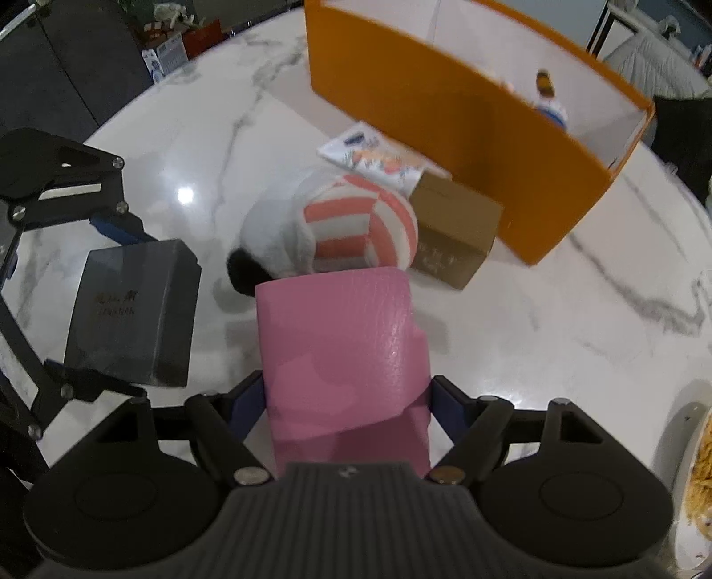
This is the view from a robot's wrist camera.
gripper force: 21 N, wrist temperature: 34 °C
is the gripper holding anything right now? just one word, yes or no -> yes
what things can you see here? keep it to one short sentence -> there's a pink case, a dark grey box, a plush toy, a small brown box, a packet, a big orange box and part of a bowl on a marble-look table.
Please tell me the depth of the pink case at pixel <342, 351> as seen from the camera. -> 11.5 cm.
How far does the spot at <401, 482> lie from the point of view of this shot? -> 5.5 cm.
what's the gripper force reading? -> the gripper force is 21 N.
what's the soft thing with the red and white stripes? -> a plush toy
